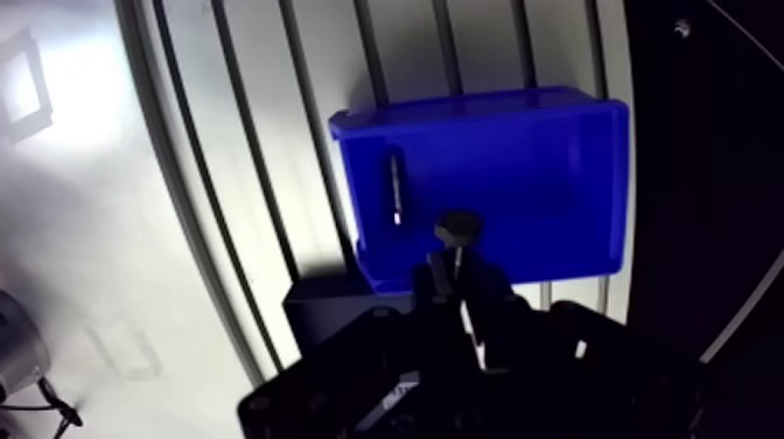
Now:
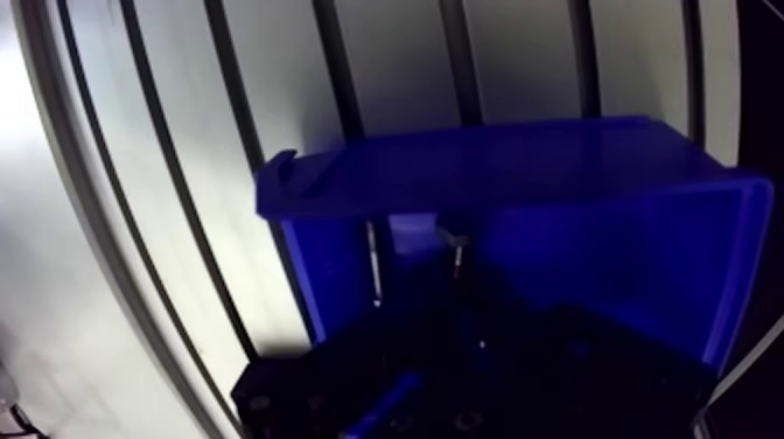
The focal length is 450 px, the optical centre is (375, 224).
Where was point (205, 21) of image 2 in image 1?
[281, 24]
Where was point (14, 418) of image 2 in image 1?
[41, 392]
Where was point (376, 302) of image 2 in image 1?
[396, 215]
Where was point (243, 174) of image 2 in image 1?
[303, 130]
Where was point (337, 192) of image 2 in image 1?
[387, 119]
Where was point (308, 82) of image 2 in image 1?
[353, 66]
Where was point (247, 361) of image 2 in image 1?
[291, 282]
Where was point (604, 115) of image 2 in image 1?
[539, 85]
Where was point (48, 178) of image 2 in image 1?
[135, 138]
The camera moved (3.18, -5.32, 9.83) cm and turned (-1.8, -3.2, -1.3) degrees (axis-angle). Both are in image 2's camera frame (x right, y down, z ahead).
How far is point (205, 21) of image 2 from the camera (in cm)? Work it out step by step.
Same point in image 1: (281, 24)
Lens distortion: too large to triangulate
Estimated depth ≈ 17.6 cm
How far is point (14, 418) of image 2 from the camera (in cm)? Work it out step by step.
Same point in image 1: (41, 392)
Lens distortion: too large to triangulate
Estimated depth ≈ 43.6 cm
